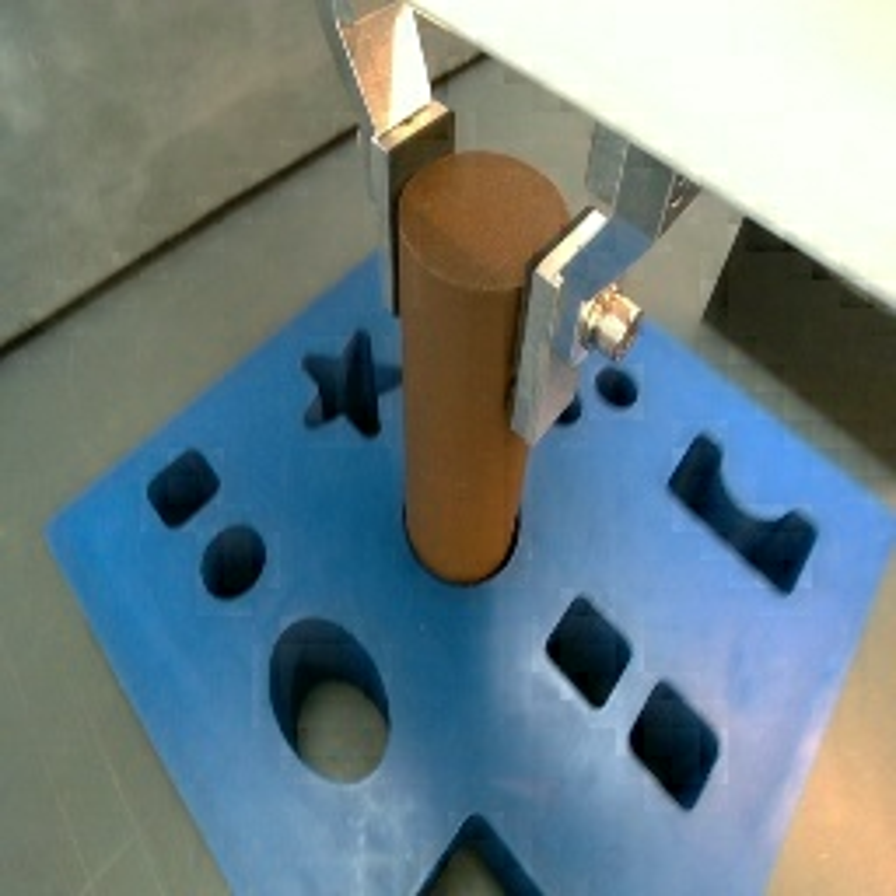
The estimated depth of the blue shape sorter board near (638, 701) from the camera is 7 inches.
